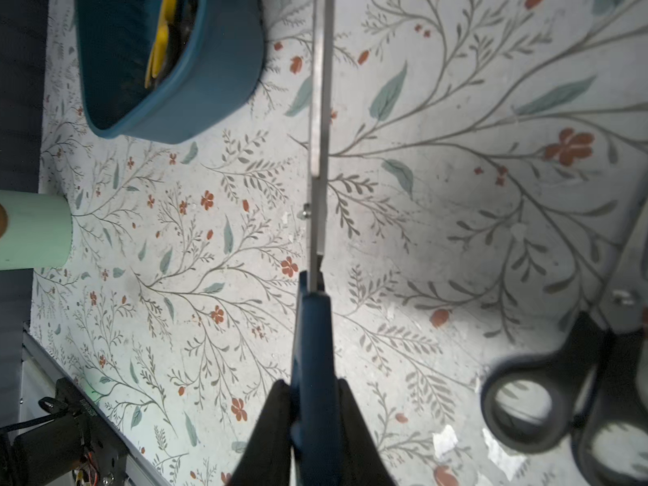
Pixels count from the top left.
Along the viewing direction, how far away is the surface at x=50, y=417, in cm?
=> 34.0cm
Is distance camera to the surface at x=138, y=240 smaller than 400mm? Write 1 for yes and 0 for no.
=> 1
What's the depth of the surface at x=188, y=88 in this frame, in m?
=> 0.174m
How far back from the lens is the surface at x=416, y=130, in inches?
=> 6.1in
